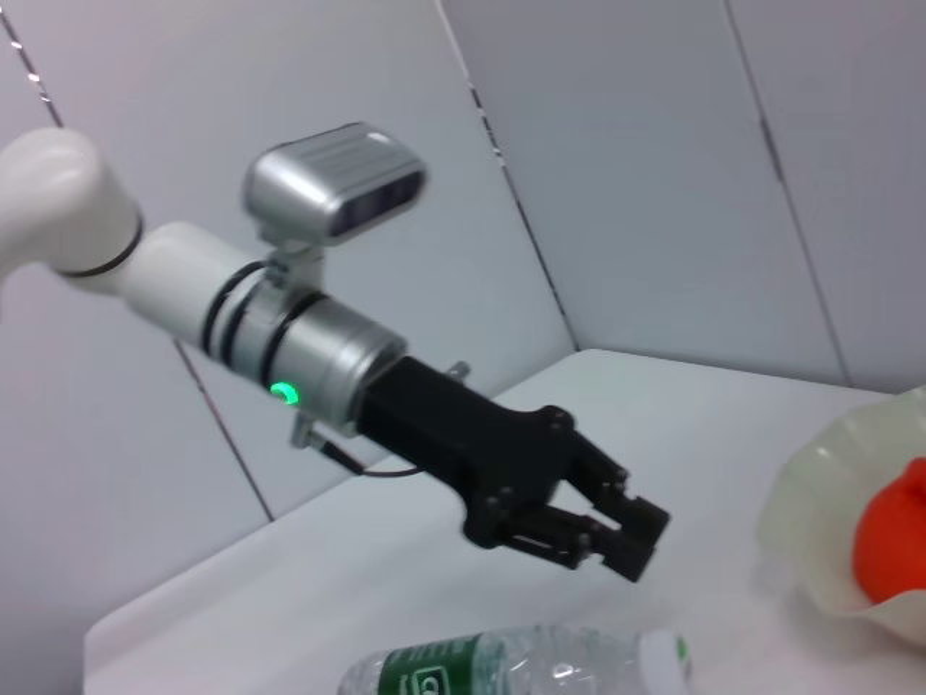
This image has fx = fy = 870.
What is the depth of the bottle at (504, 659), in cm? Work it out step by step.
True size: about 17.0 cm
Edge pixels: (363, 659), (689, 659)
Apparent size = 689 - 363 = 326 px
Depth = focal length * true size / apparent size = 870 * 17.0 / 326 = 45.4 cm
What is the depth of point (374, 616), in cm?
63.5
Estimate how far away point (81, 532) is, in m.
0.83
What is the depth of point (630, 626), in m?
0.50
